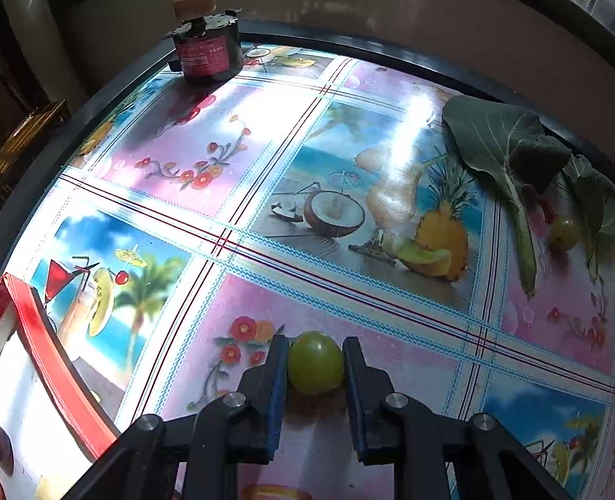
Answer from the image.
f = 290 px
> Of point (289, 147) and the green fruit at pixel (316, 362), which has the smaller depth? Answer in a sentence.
The green fruit at pixel (316, 362) is closer.
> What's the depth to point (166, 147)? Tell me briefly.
180 mm from the camera.
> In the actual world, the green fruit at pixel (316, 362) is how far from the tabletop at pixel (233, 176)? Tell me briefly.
Best guess: 116 mm.
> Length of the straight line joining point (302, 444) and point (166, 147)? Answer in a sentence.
That's roughly 197 mm.
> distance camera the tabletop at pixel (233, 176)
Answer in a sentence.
I'd say 165 mm.
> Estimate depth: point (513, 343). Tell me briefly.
Approximately 120 mm.
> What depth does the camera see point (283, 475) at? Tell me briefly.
96 mm, roughly.
